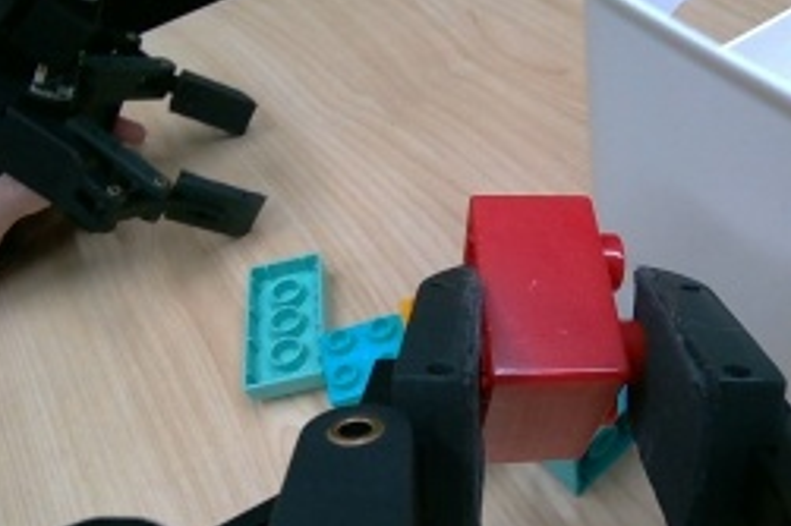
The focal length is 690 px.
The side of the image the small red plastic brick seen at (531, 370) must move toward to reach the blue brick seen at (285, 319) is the left.
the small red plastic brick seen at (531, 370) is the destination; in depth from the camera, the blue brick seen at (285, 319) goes closer
